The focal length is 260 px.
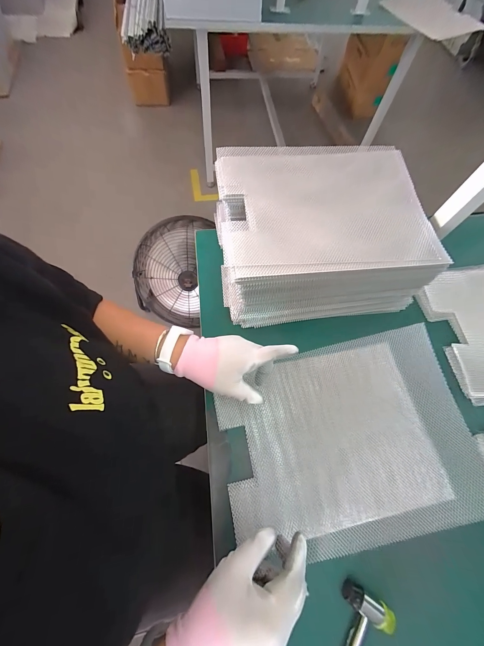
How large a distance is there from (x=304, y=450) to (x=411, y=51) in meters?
1.59

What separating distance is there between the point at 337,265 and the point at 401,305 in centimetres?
21.7

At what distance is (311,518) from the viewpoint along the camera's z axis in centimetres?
36.0

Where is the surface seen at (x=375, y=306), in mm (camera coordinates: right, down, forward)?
(256, -32, 505)

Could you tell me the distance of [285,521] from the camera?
1.174 feet

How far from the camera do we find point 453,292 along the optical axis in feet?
1.69

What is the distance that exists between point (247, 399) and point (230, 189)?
1.123ft

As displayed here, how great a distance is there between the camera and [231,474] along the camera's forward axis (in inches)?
15.71

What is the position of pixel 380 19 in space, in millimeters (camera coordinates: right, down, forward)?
(517, -1137, 985)

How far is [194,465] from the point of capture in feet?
2.10

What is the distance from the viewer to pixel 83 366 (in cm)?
25.2

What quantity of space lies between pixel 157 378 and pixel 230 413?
19.3 cm

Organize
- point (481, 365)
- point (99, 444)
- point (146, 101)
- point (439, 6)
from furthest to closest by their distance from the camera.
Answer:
point (146, 101), point (439, 6), point (481, 365), point (99, 444)

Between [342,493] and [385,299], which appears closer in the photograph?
[342,493]

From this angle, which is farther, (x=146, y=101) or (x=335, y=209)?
(x=146, y=101)

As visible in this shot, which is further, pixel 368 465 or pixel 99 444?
pixel 368 465

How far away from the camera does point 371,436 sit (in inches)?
15.91

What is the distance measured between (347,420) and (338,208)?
371 millimetres

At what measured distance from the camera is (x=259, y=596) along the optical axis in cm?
25.7

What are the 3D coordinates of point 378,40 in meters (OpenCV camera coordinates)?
(0.820, -1.700, 1.586)

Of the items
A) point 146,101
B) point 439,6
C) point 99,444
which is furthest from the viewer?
point 146,101

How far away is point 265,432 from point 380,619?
0.25 metres

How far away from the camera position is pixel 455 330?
19.44 inches
